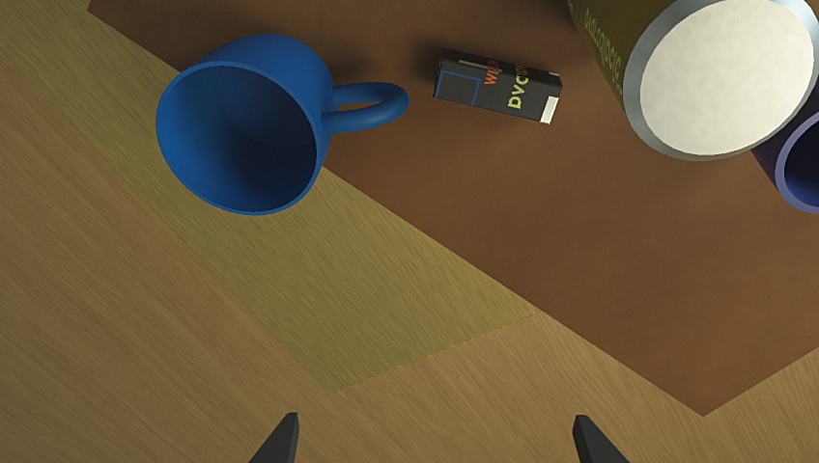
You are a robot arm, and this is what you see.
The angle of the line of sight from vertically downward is 34°.
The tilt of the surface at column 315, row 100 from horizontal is 89°.
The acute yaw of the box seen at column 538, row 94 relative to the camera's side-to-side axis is 12°.
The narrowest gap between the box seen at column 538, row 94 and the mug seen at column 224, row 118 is 1.5 cm.
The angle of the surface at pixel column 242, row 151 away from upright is 8°.
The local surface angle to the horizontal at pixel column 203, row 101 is 83°.
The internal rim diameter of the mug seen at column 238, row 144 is 7.2 cm.
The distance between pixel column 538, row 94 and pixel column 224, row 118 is 16.8 cm.
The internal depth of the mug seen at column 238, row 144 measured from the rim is 6.2 cm.
